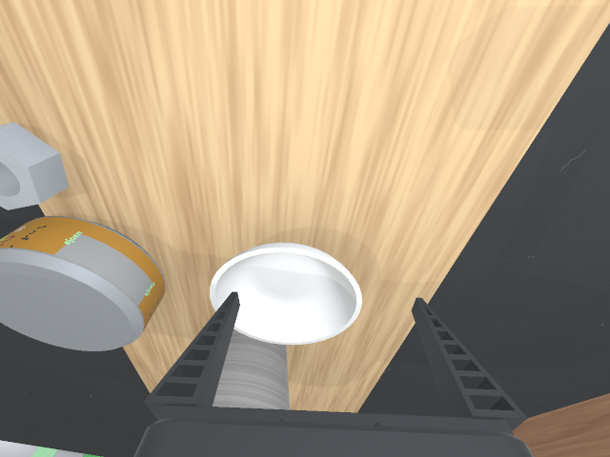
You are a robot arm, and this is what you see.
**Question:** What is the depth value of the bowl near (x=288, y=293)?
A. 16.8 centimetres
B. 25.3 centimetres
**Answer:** A. 16.8 centimetres

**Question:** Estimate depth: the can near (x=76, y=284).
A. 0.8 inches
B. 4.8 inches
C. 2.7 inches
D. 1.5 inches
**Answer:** B. 4.8 inches

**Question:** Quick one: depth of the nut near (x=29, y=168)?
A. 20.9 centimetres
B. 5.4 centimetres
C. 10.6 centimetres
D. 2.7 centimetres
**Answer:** C. 10.6 centimetres

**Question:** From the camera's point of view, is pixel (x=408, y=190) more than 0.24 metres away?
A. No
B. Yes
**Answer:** A. No

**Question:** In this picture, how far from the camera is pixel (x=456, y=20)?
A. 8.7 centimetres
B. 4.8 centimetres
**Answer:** A. 8.7 centimetres

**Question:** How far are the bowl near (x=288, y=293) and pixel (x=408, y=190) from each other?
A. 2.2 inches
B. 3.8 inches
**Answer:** B. 3.8 inches

